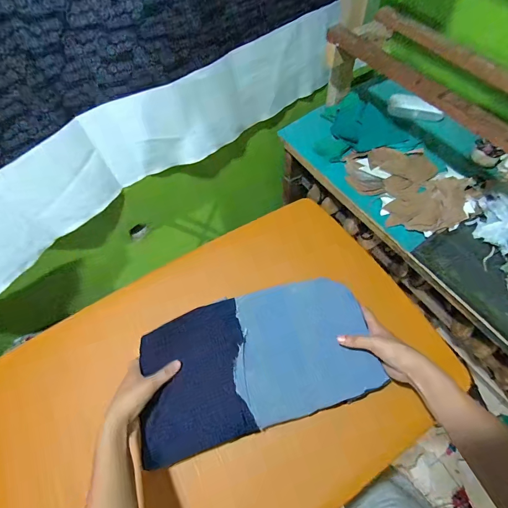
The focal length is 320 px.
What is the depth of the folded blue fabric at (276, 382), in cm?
51.0
